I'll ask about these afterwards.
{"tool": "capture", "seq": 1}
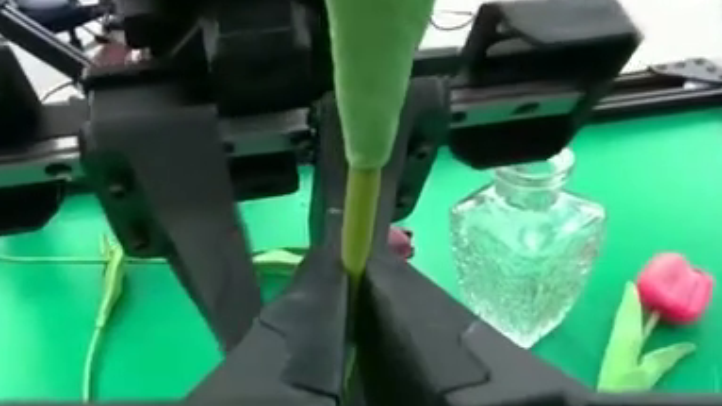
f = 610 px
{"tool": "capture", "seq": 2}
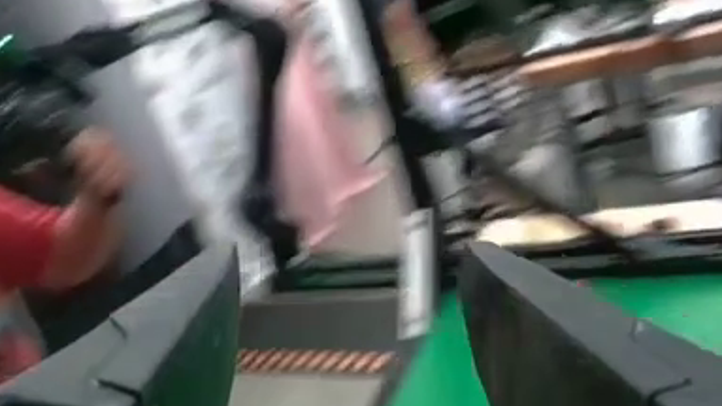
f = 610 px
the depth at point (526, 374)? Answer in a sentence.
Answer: Seen from the camera, point (526, 374) lies at a depth of 8.7 centimetres.
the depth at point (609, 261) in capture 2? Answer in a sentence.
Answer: Along the camera's viewing axis, point (609, 261) in capture 2 is 71.8 centimetres out.
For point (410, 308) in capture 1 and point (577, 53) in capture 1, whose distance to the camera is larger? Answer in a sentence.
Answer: Comparing point (577, 53) in capture 1 and point (410, 308) in capture 1, the more distant object is point (577, 53) in capture 1.
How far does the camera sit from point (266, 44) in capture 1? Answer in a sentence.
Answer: The camera depth at point (266, 44) in capture 1 is 13.5 centimetres.
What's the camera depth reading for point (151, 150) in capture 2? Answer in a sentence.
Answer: The camera is separated from point (151, 150) in capture 2 by 276.1 centimetres.
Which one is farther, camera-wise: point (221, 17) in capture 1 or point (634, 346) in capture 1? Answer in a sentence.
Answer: From the camera's viewpoint, the farther of point (221, 17) in capture 1 and point (634, 346) in capture 1 is point (634, 346) in capture 1.
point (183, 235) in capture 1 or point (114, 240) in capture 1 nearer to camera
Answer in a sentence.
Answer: In the comparison between point (183, 235) in capture 1 and point (114, 240) in capture 1, the closer to the camera is point (183, 235) in capture 1.
